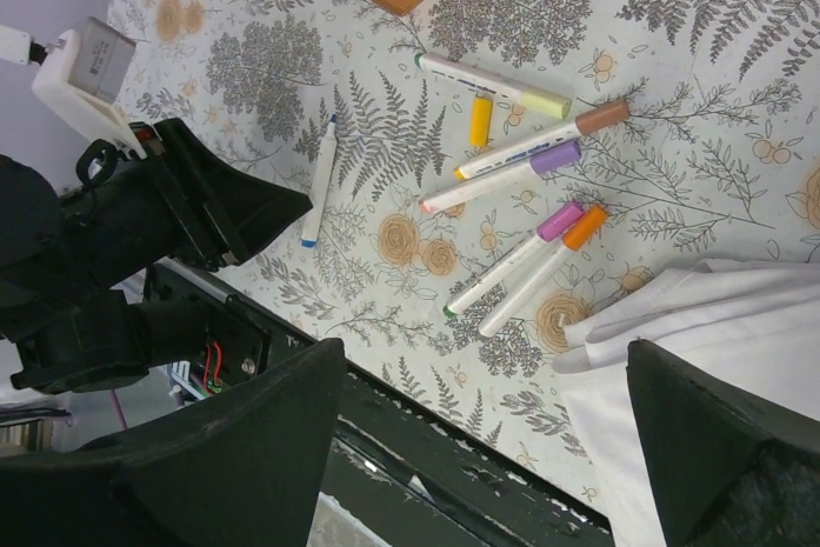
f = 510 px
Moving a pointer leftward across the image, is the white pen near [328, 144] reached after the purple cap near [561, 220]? yes
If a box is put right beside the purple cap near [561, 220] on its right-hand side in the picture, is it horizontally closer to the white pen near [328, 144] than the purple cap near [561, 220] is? no
